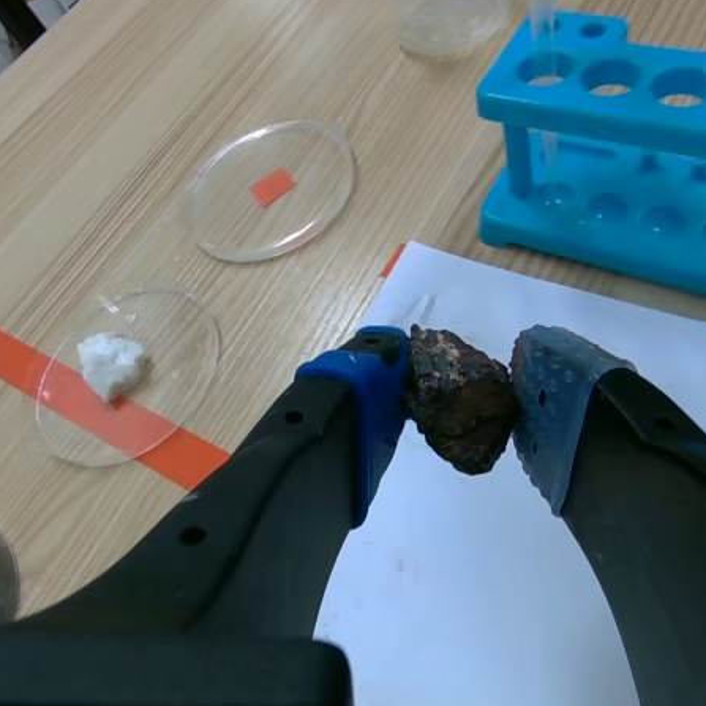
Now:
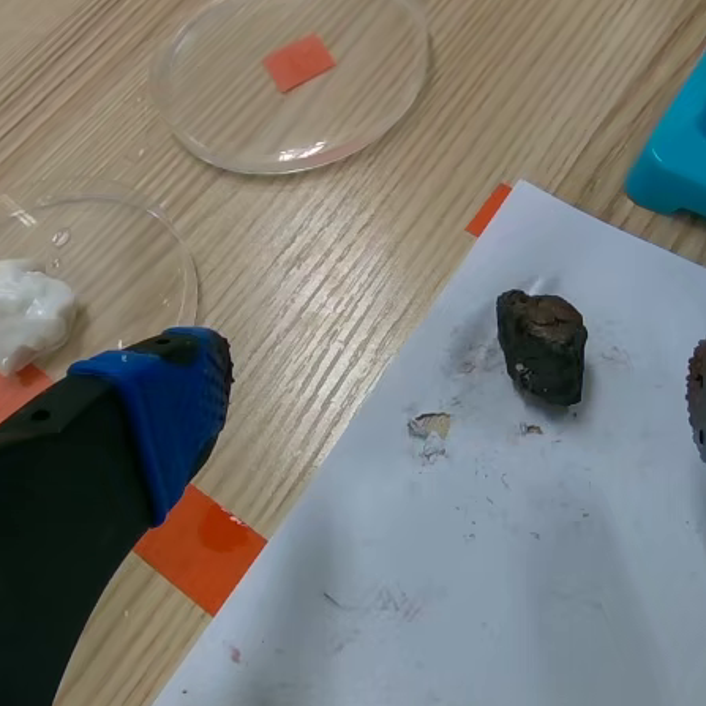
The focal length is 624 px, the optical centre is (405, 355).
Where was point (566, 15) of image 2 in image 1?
[441, 130]
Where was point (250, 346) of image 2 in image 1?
[253, 365]
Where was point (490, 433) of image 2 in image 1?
hidden
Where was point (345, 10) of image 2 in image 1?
[300, 148]
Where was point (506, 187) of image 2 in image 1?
[403, 245]
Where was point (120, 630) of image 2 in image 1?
hidden
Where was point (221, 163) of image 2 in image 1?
[228, 257]
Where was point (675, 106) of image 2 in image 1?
[498, 181]
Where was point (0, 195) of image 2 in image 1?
[94, 295]
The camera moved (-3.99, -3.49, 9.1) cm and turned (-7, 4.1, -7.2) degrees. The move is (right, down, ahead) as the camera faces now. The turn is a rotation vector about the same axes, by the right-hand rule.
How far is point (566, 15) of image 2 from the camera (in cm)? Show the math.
Match in image 1: (441, 130)
Lens distortion: small
With the camera's turn undone = (441, 130) rotated by (7, -4.1, 7.2) degrees = (431, 44)
Parallax in x = 431 - 566 = -135 px
Pixels from centre = 431 - 405 = 26 px
Depth = (focal length × move right - pixels from centre × move ahead) / parallax = (624 × (-3.99) - 26 × 9.1) / (-135) = (-2489.76 - 236.6) / (-135) = -2726.36 / (-135) = 20.2 cm
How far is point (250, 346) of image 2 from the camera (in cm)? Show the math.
Match in image 1: (253, 365)
Lens distortion: small
With the camera's turn undone = (253, 365) rotated by (7, -4.1, 7.2) degrees = (208, 265)
Parallax in y = 265 - 346 = -81 px
Pixels from centre = 265 - 355 = -90 px
Depth = (focal length × move down - pixels from centre × move ahead) / parallax = (624 × (-3.49) - (-90) × 9.1) / (-81) = (-2177.76 - (-819)) / (-81) = -1358.76 / (-81) = 16.8 cm
